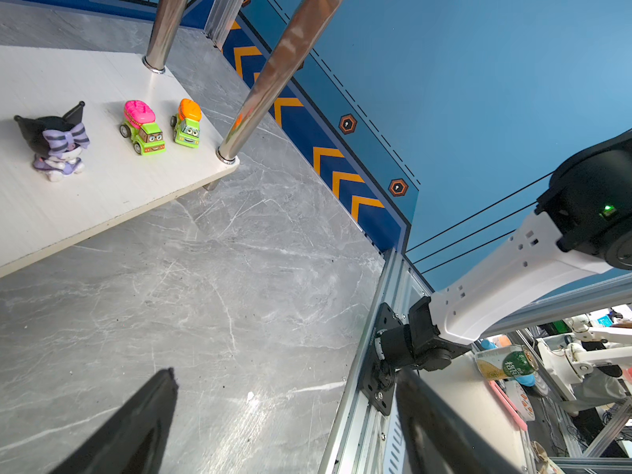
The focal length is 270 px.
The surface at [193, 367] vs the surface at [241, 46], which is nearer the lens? surface at [193, 367]
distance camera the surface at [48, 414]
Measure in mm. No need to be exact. 191
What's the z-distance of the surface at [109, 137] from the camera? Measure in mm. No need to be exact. 259
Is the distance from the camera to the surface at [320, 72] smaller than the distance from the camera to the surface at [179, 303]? No.
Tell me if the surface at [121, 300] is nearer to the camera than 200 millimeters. No.
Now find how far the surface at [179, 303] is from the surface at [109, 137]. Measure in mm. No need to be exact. 188
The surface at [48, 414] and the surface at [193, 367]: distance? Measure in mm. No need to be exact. 119
